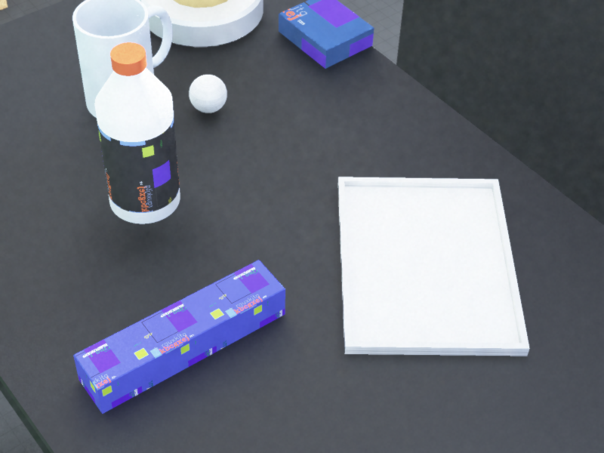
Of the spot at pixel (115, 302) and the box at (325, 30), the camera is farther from the box at (325, 30).
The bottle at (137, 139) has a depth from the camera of 37.0 in.
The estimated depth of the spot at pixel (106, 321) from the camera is 37.0 in.
